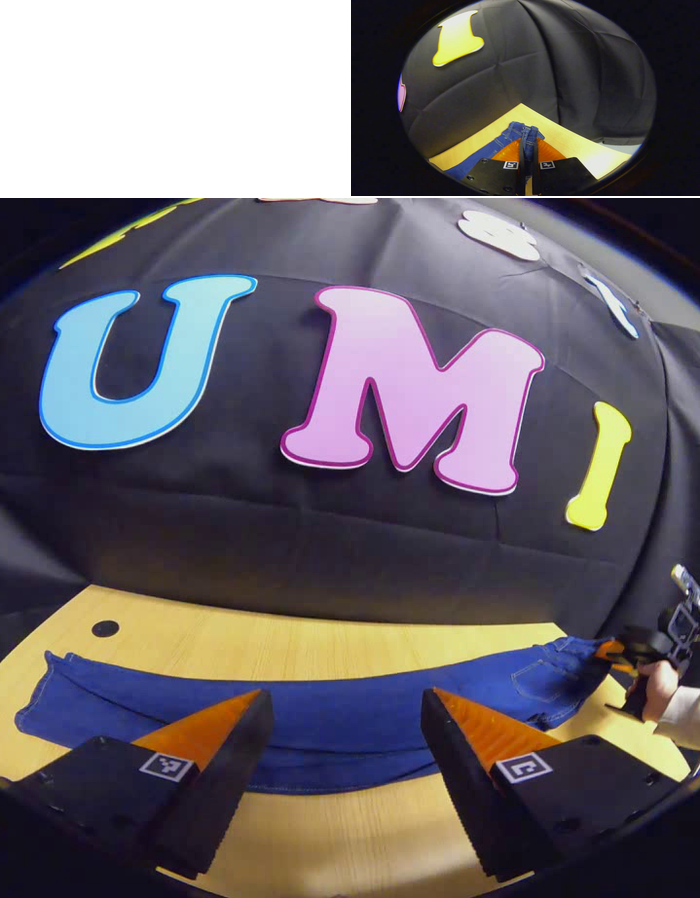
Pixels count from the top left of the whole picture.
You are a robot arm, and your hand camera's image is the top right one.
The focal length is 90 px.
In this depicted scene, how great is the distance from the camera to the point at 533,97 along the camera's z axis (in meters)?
0.419

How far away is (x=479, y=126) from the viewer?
0.293 metres

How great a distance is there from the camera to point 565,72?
15.61 inches

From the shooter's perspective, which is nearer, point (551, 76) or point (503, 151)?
point (503, 151)

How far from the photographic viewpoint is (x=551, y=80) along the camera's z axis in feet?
1.508

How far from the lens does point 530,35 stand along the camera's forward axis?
0.273 meters

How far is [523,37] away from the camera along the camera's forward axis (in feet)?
0.841

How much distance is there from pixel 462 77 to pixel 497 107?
178 millimetres

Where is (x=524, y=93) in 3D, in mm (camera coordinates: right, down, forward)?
(-4, -34, 376)

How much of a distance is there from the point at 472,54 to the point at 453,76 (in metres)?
0.089

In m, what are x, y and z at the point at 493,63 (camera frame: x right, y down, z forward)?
(-0.102, -0.131, 0.238)

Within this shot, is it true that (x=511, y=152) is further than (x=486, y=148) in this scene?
No

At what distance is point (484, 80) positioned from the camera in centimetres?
24.3

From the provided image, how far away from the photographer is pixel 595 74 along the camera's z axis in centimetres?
29.4

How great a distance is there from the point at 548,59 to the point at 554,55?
1.61 inches

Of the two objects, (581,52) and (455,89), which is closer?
(455,89)

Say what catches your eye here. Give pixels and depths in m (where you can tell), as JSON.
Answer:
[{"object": "smooth worktop", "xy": [569, 141]}, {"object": "waist", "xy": [528, 133]}, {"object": "jeans", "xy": [482, 155], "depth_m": 0.164}]

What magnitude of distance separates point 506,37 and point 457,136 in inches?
18.06
